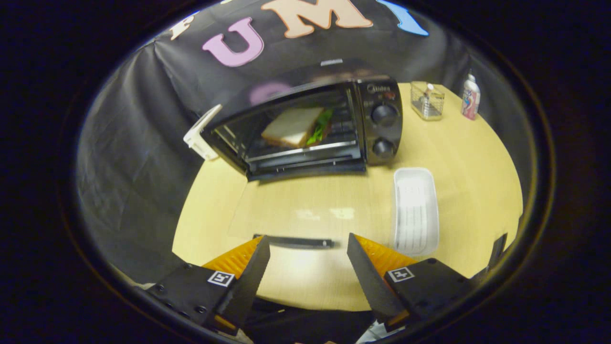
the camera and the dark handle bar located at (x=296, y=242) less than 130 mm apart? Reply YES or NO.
NO
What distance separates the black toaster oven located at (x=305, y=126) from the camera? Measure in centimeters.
26.6 cm
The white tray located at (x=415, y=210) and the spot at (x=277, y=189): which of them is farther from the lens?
The spot at (x=277, y=189)
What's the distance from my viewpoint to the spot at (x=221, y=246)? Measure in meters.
0.278 m
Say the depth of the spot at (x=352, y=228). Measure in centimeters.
23.7 cm
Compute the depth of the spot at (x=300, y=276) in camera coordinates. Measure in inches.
8.2 in
